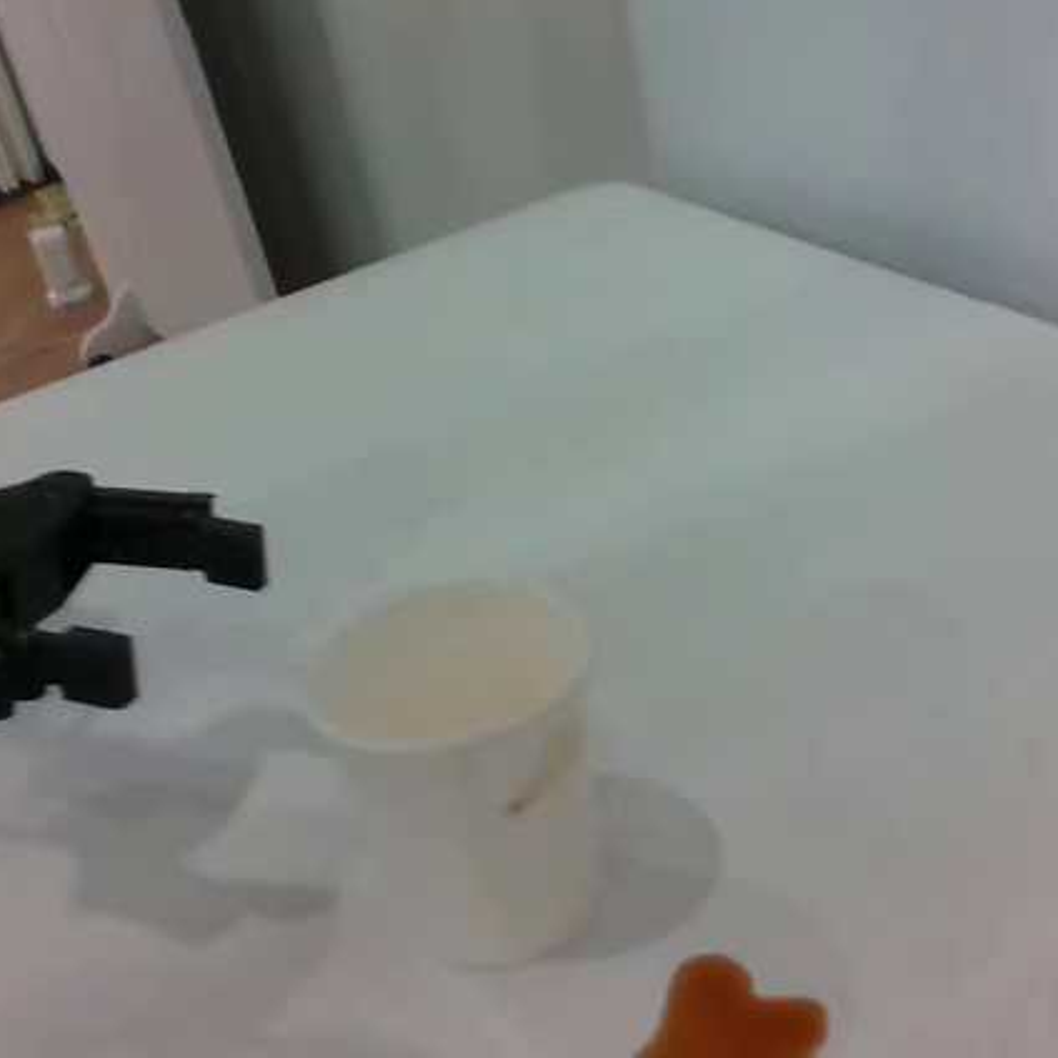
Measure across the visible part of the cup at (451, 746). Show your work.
Physical span ~ 9.6 cm
Edge pixels: (444, 586), (462, 955)
Apparent span = sqrt((462 - 444)**2 + (955 - 586)**2) = 369 px
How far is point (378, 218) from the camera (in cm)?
169.8
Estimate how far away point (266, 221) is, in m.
1.932
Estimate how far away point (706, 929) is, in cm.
39.7
